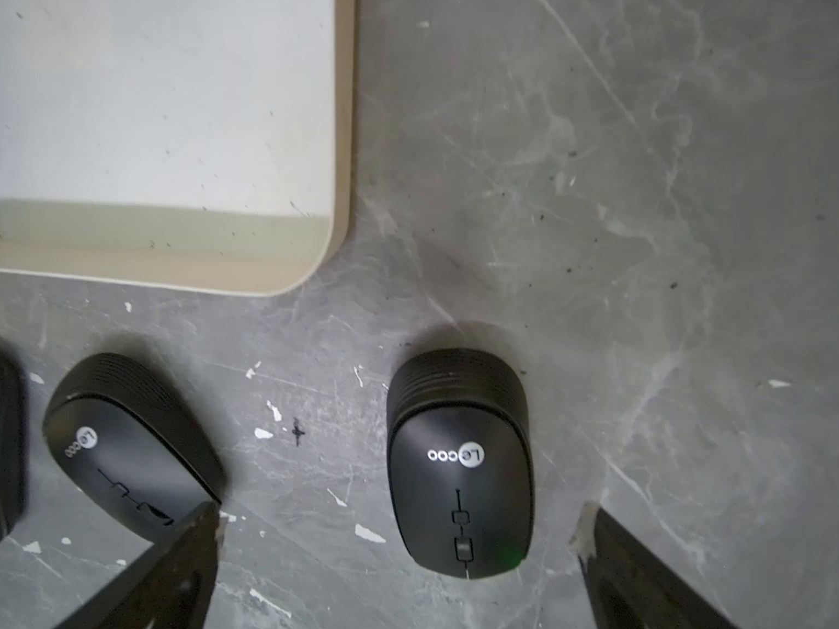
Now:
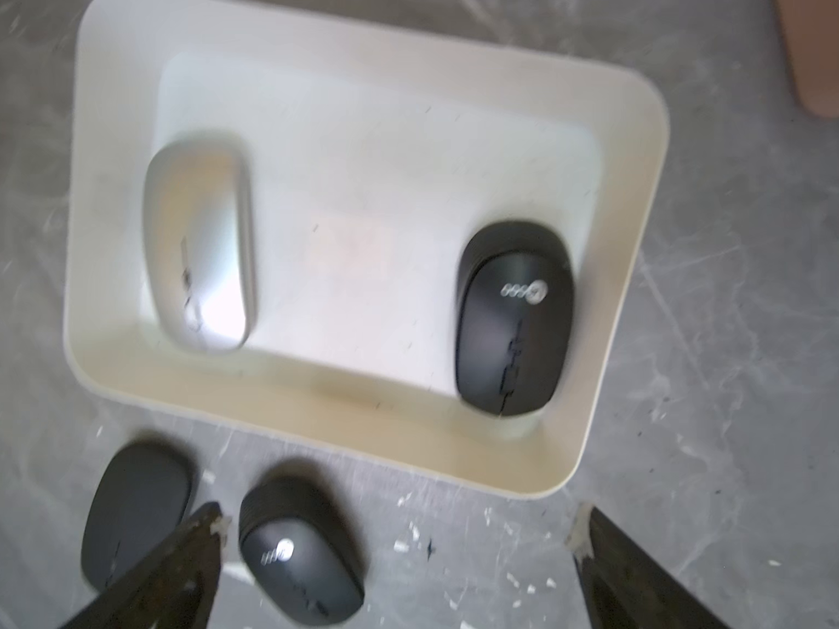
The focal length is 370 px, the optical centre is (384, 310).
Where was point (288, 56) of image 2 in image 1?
out of view
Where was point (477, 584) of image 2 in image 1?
[363, 470]
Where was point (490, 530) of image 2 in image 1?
[366, 395]
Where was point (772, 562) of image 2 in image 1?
[776, 382]
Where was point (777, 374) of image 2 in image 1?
[744, 73]
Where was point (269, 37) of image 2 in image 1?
out of view
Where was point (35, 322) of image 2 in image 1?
out of view
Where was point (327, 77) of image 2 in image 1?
out of view
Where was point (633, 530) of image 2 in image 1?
[556, 364]
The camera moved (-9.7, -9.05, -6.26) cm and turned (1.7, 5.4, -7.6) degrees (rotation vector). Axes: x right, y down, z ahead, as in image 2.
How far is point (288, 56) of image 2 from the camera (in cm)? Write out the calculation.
In image 1: out of view, so can't triangulate
Depth by eye: about 20.4 cm
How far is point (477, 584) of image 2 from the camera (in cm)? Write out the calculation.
In image 1: (363, 470)
Lens distortion: small, but non-square pixels can throw off triangulation
Depth by eye: about 23.9 cm
